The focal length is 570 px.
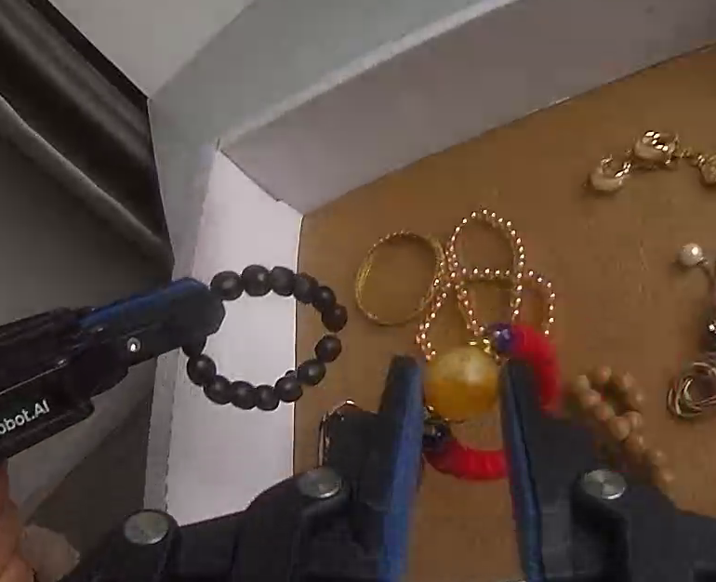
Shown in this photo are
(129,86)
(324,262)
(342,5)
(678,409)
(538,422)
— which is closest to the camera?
(538,422)

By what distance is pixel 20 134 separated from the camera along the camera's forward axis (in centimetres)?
61.6

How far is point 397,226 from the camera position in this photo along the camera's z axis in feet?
1.287

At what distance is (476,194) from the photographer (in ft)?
1.193

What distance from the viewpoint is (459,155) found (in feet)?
1.268

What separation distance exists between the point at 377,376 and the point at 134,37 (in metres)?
0.696

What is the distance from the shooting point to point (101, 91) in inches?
29.05

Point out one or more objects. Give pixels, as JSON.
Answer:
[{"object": "red bead bracelet", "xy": [542, 350]}]

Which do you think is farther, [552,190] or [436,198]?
[436,198]

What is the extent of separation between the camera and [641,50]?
31.4 cm

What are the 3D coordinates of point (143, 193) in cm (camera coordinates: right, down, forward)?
(-30.6, -12.7, 76.2)

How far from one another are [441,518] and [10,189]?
792 mm

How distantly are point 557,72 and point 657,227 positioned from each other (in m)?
0.126

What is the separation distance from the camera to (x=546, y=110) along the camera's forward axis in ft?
1.181

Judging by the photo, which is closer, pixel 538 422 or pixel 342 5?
pixel 538 422

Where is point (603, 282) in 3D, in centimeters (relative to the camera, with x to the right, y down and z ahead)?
(13.1, -0.3, 28.8)

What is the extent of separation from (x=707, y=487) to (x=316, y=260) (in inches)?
11.93

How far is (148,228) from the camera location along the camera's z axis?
0.764 m
